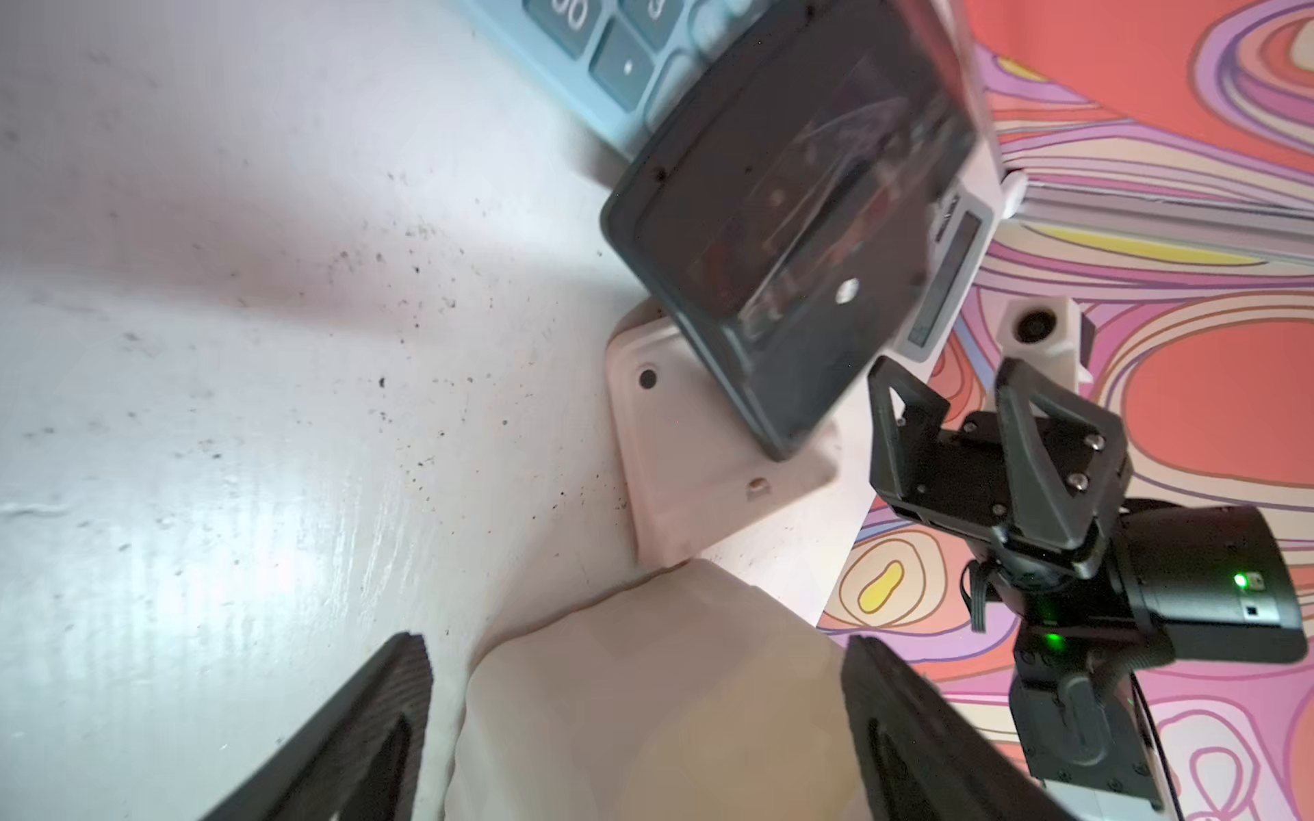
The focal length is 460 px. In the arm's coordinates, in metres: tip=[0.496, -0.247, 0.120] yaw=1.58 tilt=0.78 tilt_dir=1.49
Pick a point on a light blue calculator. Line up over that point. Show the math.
Light blue calculator: pixel (618, 55)
Going straight down, the gripper lands at: (455, 451)
Error right in the image ≈ 0.062 m
Error up in the image ≈ 0.105 m
Image right, in the arm's axes = (cos(yaw), sin(yaw)) = (cos(1.58), sin(1.58)) = (-0.009, 1.000)
Image up, in the arm's axes = (-sin(yaw), cos(yaw)) = (-1.000, -0.009)
Move = error right × image right + error up × image up = 0.062 × (-0.009, 1.000) + 0.105 × (-1.000, -0.009) = (-0.106, 0.061) m
Target = tip + move = (0.496, -0.247) + (-0.106, 0.061) = (0.390, -0.186) m
Length of the move = √((-0.106)² + 0.061²) = 0.122 m
Lined up already (within 0.02 m)? 0.122 ≥ 0.02, so no
